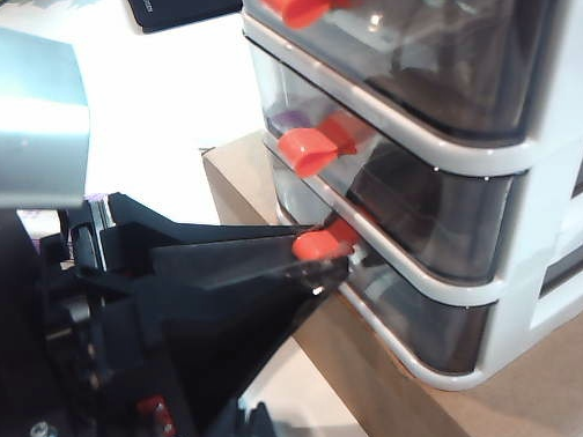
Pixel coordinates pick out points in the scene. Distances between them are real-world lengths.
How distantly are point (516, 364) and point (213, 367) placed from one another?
112mm

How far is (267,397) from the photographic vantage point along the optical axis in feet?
0.982

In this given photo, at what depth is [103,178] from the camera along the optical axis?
1.555ft

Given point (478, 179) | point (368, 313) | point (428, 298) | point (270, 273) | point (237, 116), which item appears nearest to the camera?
point (478, 179)

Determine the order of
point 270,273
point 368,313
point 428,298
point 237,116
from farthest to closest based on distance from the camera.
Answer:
point 237,116
point 368,313
point 270,273
point 428,298

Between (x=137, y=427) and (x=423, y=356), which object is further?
(x=423, y=356)

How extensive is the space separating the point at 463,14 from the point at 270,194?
183 mm

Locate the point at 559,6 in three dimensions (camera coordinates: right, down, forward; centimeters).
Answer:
(5.2, -4.1, 10.2)

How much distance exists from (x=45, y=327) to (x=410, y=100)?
0.399 ft

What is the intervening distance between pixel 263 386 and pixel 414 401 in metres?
0.118

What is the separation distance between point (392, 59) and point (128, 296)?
0.103 m

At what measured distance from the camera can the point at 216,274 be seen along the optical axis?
0.656 feet

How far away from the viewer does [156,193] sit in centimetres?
44.9

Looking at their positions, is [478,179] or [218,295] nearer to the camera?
[478,179]

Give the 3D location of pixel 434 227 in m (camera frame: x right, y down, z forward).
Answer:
(0.042, 0.003, 0.153)

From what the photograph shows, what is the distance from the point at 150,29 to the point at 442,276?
0.644 metres

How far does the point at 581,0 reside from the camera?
0.101 m

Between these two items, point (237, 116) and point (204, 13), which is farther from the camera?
point (204, 13)

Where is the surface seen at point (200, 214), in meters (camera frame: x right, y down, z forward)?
(-0.073, -0.003, 0.423)

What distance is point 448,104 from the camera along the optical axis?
128 millimetres

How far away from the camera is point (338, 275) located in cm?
20.6

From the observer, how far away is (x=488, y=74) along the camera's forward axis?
4.57 inches

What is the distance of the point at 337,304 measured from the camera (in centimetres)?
23.8
